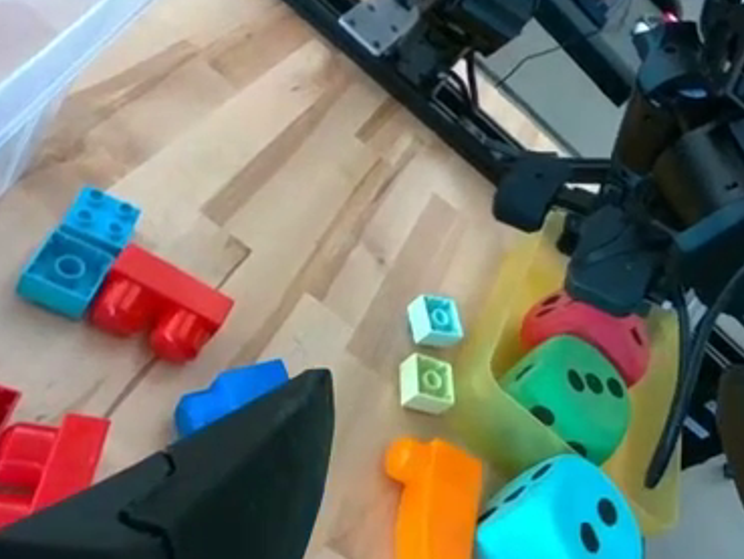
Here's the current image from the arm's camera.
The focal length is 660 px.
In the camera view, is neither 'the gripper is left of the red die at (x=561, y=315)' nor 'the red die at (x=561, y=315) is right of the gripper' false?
Yes
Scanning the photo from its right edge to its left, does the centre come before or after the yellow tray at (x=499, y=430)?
After
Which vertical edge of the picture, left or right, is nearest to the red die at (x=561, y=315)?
Right
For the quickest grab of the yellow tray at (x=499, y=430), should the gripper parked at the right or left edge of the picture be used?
Right
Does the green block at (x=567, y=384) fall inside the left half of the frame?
No
